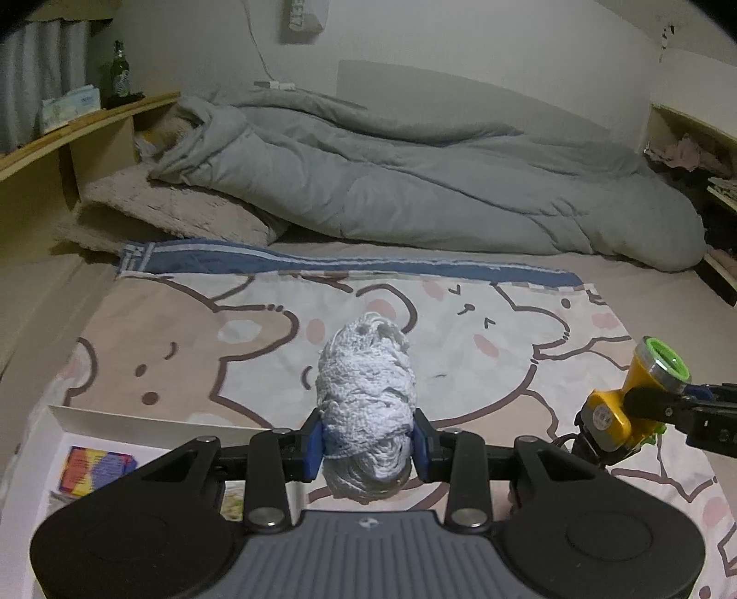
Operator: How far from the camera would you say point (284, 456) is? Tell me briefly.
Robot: The picture puts point (284, 456) at a depth of 3.9 inches.
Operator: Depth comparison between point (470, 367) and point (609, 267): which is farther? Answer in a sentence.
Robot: When point (470, 367) and point (609, 267) are compared by camera distance, the farther is point (609, 267).
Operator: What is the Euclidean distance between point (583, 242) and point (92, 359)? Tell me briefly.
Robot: The straight-line distance between point (583, 242) and point (92, 359) is 44.3 inches.
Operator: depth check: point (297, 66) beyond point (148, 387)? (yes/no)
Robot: Yes
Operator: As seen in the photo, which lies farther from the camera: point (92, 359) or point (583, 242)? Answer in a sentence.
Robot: Between point (92, 359) and point (583, 242), the one lying at greater depth is point (583, 242).
